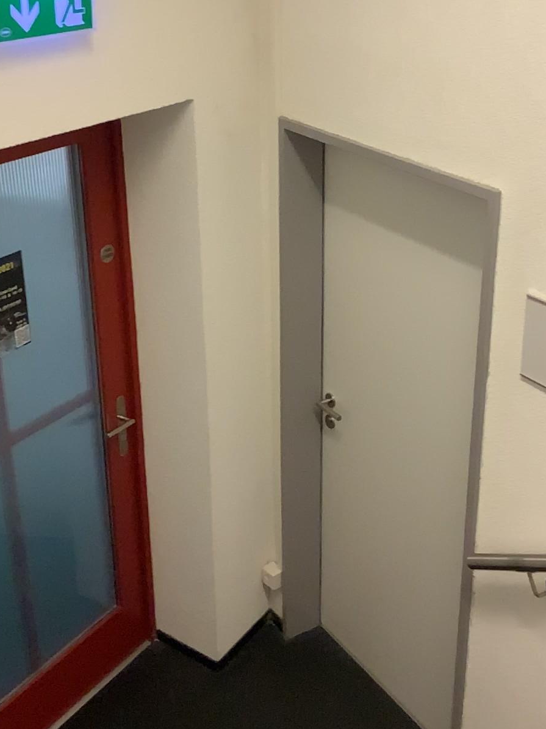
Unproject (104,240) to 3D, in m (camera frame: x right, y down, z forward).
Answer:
(-0.54, -0.40, 3.13)

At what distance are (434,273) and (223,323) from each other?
0.78 m

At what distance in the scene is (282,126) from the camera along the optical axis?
303cm

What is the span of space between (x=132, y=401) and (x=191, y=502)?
40 cm

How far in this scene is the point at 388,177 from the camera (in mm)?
2807

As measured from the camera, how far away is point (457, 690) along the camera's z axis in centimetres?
290

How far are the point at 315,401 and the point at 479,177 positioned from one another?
4.56ft

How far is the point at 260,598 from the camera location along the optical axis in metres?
3.88

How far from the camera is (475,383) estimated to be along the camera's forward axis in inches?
105

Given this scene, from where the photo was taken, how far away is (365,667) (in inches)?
144

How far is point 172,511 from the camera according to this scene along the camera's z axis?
11.5 ft

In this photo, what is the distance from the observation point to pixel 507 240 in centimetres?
227

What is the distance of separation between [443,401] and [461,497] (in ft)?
0.92

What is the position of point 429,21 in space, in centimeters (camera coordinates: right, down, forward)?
(38, -83, 229)

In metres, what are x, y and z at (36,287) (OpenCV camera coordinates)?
(-0.81, -0.27, 3.37)

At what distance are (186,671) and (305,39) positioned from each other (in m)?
2.31

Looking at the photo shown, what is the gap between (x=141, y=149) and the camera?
2997 millimetres
